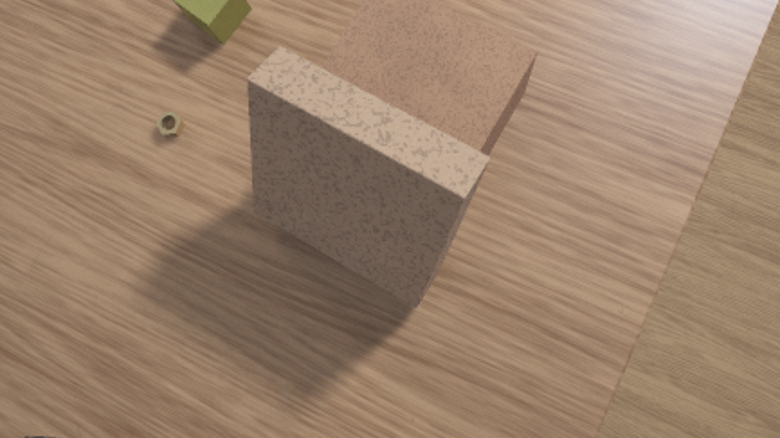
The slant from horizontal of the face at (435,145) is 26°.
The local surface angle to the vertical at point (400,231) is 26°.
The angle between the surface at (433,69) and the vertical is 90°.
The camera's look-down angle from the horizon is 80°.
